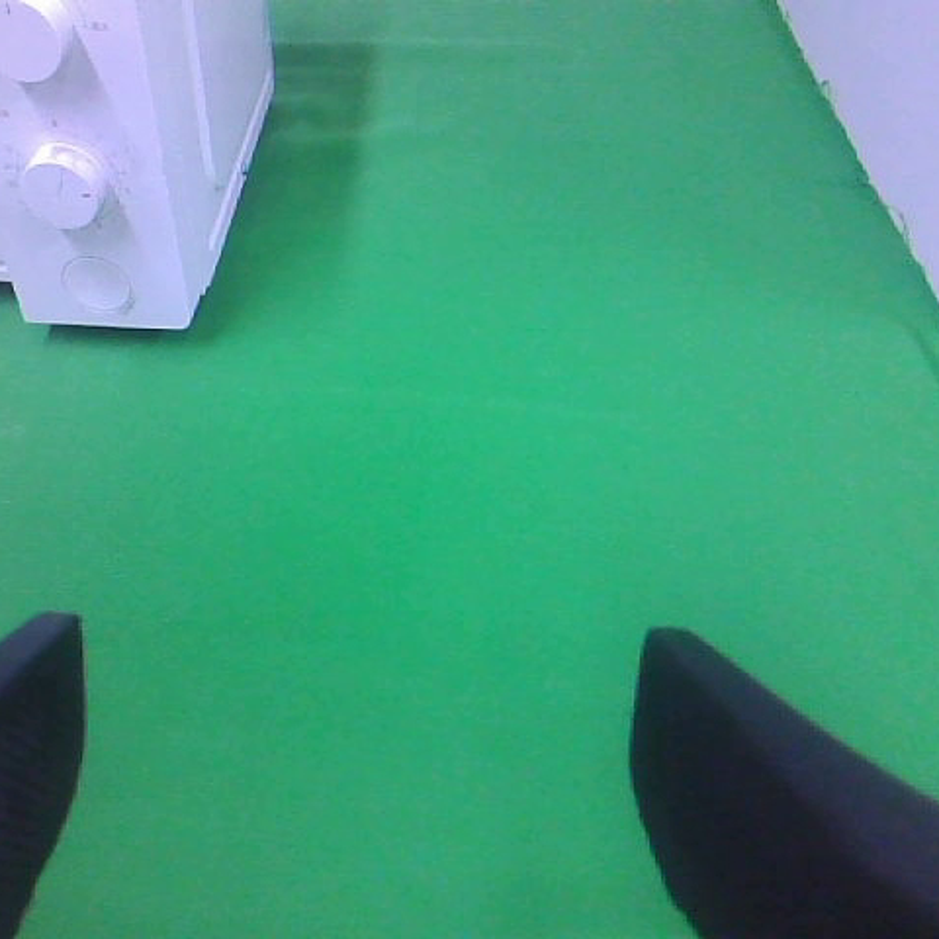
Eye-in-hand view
Robot self-check: advance 80 centimetres in gripper direction; still short of the microwave at pixel (135, 137)? Reply YES or NO.
NO.

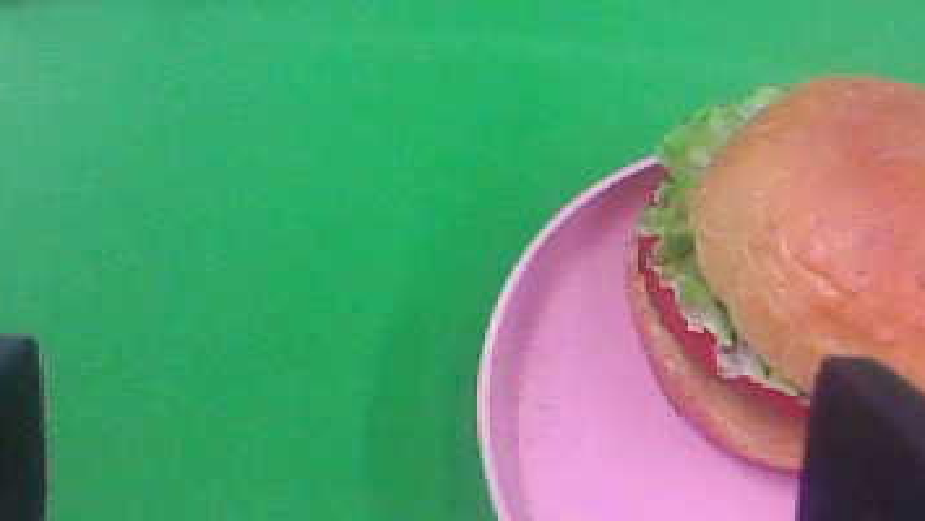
Robot self-check: advance 50 centimetres in gripper direction; still short of the burger at pixel (861, 259)? Reply YES or NO.
NO.

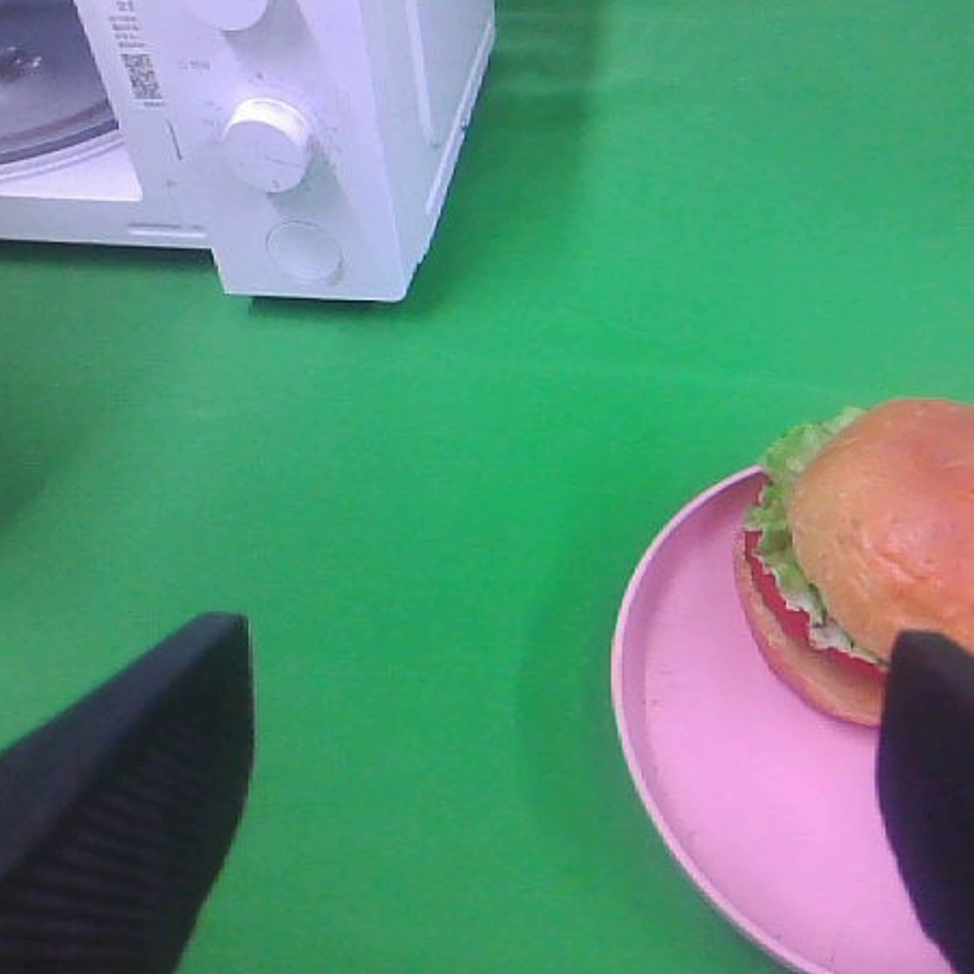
Robot self-check: advance 30 centimetres in gripper direction; still short of the pink plate at pixel (750, 780)? Reply YES or NO.
NO.

